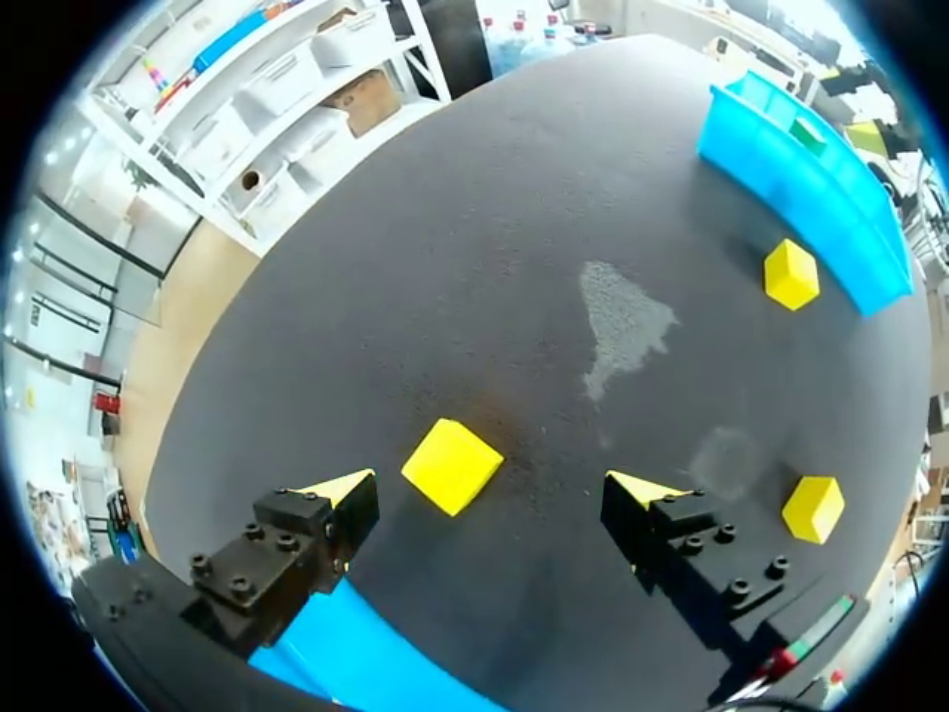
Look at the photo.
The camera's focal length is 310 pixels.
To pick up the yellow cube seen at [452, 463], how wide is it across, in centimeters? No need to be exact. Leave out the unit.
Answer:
3
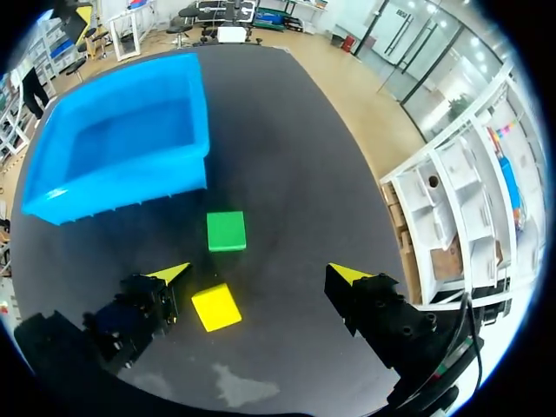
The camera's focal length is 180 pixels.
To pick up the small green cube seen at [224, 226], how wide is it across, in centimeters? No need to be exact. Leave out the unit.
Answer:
3
